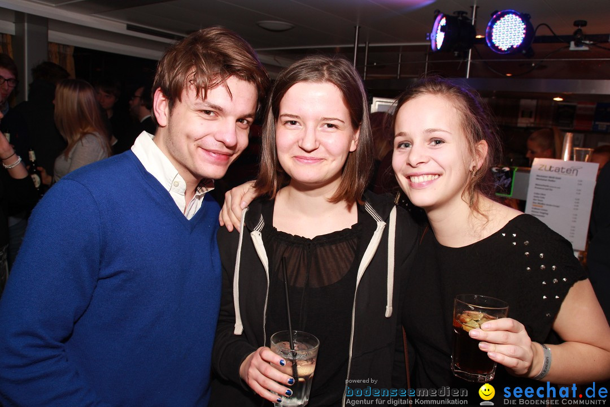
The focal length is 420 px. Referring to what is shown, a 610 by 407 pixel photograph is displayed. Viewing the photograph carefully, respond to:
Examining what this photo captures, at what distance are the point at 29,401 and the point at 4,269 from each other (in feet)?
5.98

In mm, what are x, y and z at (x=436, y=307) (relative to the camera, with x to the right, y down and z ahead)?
(476, 376, 1521)

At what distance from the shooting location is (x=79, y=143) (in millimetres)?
3412

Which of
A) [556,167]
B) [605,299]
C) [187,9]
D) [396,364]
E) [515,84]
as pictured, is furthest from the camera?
[187,9]

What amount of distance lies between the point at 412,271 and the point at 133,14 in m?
6.04

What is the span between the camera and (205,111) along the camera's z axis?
142cm

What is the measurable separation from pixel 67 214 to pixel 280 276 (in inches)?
28.6

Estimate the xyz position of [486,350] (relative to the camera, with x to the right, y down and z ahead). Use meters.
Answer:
(0.49, 0.40, 1.14)

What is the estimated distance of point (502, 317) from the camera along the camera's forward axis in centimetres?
119

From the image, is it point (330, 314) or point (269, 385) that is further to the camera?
point (330, 314)

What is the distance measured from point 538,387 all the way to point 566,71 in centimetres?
772

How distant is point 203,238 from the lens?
1.49 m

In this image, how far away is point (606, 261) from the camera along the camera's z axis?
8.59 feet

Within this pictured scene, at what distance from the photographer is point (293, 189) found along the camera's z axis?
1.76 metres

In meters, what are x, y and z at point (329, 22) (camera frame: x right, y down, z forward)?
(0.32, -2.39, 5.57)

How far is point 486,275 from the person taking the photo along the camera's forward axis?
1.44 m

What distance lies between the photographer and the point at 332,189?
1724mm

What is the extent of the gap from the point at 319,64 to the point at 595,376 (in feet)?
4.62

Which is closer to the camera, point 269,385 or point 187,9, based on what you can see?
point 269,385

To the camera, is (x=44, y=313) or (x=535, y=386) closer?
(x=44, y=313)

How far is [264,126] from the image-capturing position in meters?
1.80

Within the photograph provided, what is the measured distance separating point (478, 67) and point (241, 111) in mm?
8397

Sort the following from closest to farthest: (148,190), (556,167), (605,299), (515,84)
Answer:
(148,190) → (605,299) → (556,167) → (515,84)
